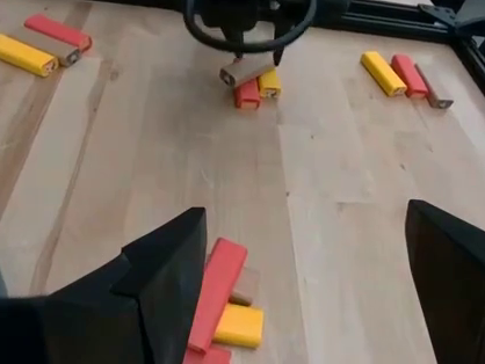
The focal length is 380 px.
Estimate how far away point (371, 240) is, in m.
0.33
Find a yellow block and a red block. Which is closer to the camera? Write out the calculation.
Yellow block: at (241, 321), depth ≈ 25.5 cm
Red block: at (404, 67), depth ≈ 49.7 cm
Comparison: 25.5 < 49.7
Closer: yellow block
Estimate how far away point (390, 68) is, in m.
0.48
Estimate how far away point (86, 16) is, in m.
0.48
